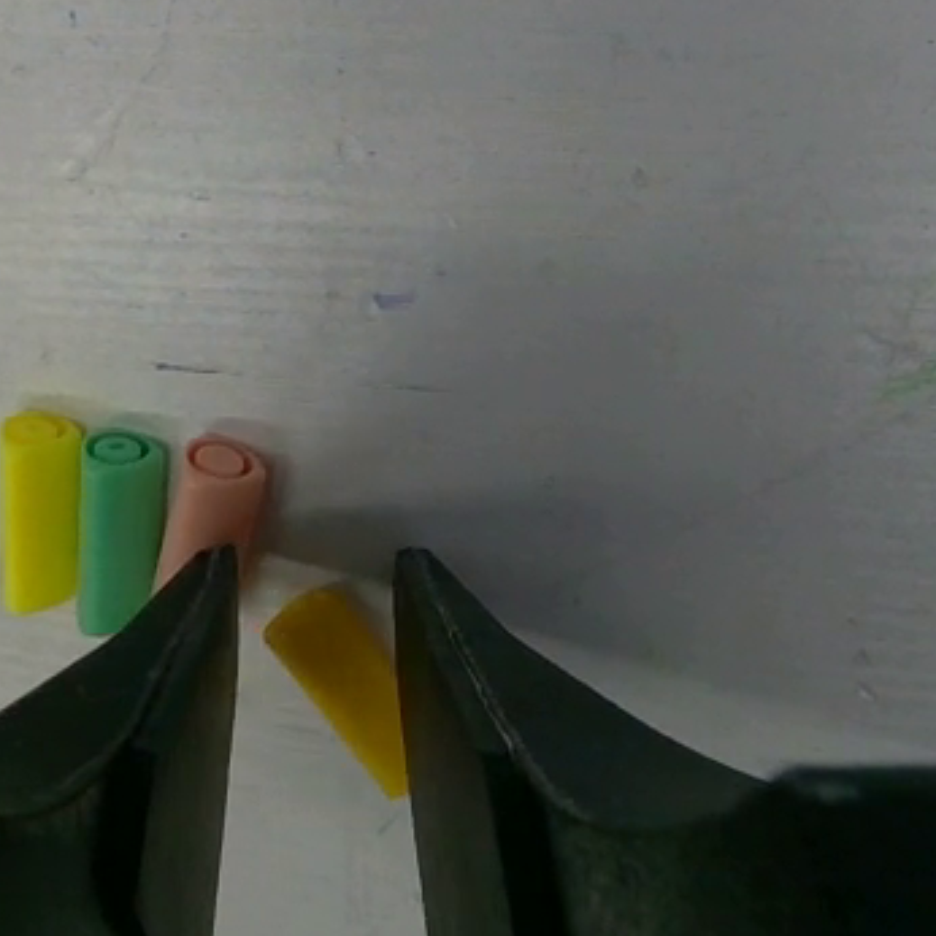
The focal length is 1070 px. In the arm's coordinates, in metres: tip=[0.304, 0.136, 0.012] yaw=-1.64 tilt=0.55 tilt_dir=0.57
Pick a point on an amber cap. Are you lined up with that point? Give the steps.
Amber cap: pixel (342, 683)
Spot straight below the gripper: (322, 506)
Error right in the picture ≈ 0.006 m
Error up in the picture ≈ -0.025 m
Picture right, in the arm's axes = (cos(yaw), sin(yaw)) = (cos(-1.64), sin(-1.64)) = (-0.069, -0.998)
Picture up, in the arm's axes = (-sin(yaw), cos(yaw)) = (0.998, -0.069)
Move = error right * picture right + error up * picture up = 0.006 * (-0.069, -0.998) + (-0.025) * (0.998, -0.069) = (-0.025, -0.004) m
New position = tip + move = (0.304, 0.136) + (-0.025, -0.004) = (0.279, 0.132) m
Distance to move = sqrt((-0.025)^2 + (-0.004)^2) = 0.025 m
Lined up (within 0.02 m)? 0.025 >= 0.02, so no
